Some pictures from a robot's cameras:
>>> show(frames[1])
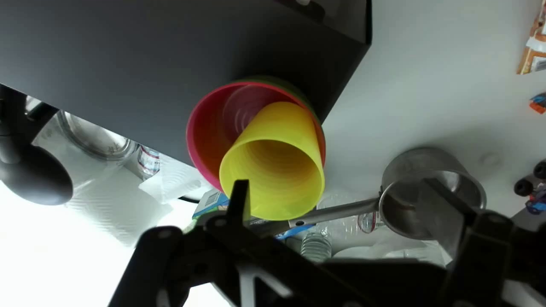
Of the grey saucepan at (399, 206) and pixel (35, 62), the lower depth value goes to pixel (35, 62).
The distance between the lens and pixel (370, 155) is 0.546 meters.
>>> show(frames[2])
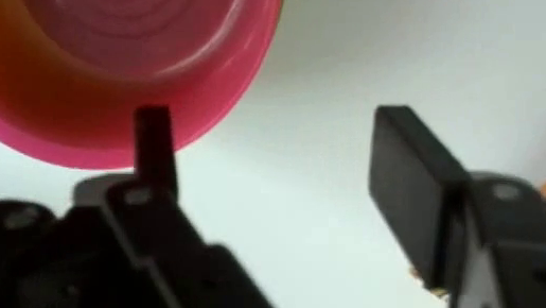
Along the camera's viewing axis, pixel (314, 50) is 0.276 meters out.
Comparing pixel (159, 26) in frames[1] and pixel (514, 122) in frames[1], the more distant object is pixel (514, 122) in frames[1].
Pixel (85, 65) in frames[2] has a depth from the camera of 0.281 meters.
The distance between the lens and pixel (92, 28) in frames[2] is 0.276 meters.
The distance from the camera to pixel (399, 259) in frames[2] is 0.305 meters.
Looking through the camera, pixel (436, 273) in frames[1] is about 0.091 meters away.
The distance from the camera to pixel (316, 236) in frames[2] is 0.304 meters.
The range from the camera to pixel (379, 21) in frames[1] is 0.425 meters.
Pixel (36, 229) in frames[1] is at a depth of 0.679 meters.
